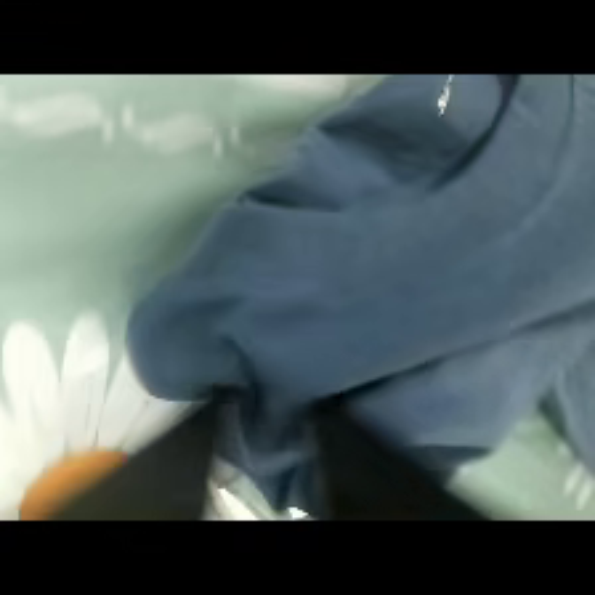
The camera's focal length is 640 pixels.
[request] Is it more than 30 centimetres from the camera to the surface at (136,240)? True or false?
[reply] False.
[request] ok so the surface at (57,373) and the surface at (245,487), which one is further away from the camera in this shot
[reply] The surface at (245,487).
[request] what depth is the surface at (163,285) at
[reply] Around 20.0 centimetres.
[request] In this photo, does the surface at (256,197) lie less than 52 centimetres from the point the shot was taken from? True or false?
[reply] True.
